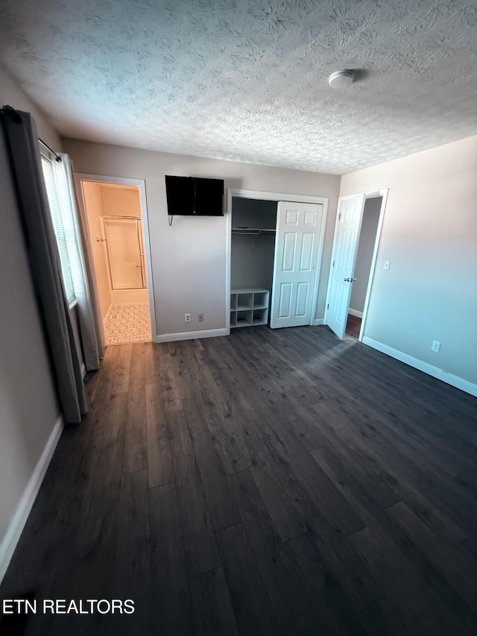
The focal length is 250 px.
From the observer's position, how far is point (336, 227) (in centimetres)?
411

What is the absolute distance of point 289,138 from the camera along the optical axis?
2488 millimetres

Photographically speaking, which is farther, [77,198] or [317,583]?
[77,198]

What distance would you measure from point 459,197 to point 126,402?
390cm

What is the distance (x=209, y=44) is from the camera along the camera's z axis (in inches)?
50.8

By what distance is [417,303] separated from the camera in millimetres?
2986

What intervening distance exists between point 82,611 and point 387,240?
13.6 ft

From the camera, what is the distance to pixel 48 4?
1.08 meters

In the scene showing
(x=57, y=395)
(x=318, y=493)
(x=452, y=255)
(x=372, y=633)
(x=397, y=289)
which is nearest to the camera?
(x=372, y=633)

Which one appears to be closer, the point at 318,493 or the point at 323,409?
the point at 318,493

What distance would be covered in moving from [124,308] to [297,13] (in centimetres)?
505

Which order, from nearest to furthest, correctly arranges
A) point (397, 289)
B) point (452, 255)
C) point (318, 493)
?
point (318, 493) → point (452, 255) → point (397, 289)

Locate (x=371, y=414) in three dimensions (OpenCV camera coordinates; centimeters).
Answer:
(120, 87, 222)

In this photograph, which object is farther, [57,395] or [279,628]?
[57,395]

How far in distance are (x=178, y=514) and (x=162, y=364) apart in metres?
1.81

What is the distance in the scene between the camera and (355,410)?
226 centimetres

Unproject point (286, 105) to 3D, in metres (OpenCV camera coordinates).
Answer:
(0.36, -1.61, 1.87)

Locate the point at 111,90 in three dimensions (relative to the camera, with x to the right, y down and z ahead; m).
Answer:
(-0.89, -1.59, 1.72)

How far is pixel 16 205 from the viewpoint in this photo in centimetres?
151

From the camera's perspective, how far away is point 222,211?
3305 mm

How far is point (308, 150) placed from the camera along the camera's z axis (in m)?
2.85

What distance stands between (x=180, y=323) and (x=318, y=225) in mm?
2738

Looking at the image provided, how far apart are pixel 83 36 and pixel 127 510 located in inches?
99.0
